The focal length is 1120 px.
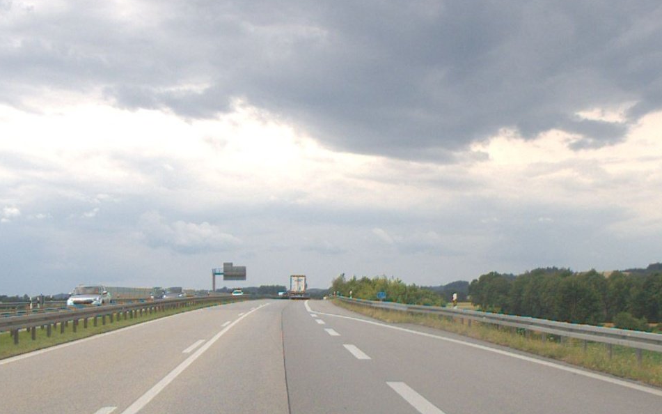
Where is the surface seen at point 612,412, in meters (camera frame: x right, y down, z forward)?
(3.52, 2.46, 14.06)

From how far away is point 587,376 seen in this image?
19641 mm

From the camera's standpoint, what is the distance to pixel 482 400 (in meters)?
15.3

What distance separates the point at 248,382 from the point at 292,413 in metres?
4.24

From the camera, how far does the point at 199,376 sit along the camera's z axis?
19.0 meters

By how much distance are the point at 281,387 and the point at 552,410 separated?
4539mm

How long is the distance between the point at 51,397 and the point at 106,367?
18.5 feet

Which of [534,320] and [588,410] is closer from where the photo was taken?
[588,410]

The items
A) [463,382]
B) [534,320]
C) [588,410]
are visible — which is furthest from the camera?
[534,320]

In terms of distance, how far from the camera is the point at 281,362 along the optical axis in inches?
886

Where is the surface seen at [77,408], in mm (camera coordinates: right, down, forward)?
(-3134, 2364, 13705)

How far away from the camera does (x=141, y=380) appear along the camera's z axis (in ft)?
59.3

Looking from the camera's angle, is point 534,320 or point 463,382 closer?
point 463,382

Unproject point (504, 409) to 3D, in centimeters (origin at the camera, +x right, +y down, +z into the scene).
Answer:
(220, 245, 1421)

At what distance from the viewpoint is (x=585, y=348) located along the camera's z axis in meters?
24.3

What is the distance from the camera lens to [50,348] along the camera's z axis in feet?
85.9

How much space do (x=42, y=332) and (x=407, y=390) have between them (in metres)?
17.7

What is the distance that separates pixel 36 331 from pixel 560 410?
1843 centimetres

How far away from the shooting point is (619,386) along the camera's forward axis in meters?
17.8

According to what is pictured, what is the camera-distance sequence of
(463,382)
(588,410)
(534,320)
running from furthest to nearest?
(534,320) > (463,382) > (588,410)

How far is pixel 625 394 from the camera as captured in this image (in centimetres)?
1650

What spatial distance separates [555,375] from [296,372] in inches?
179
